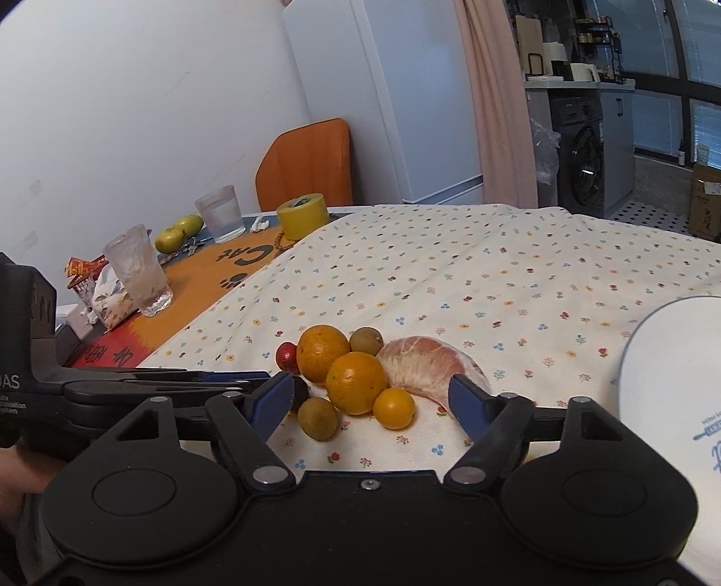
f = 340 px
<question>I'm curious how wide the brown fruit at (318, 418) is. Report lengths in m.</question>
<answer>I'd estimate 0.028 metres.</answer>
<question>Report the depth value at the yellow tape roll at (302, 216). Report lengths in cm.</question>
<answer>49.6 centimetres or so.</answer>
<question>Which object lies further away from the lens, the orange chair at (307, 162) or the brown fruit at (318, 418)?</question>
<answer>It's the orange chair.</answer>
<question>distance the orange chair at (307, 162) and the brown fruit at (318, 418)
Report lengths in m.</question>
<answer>~1.078 metres</answer>
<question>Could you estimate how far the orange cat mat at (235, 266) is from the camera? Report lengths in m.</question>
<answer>Maybe 0.495 metres.</answer>
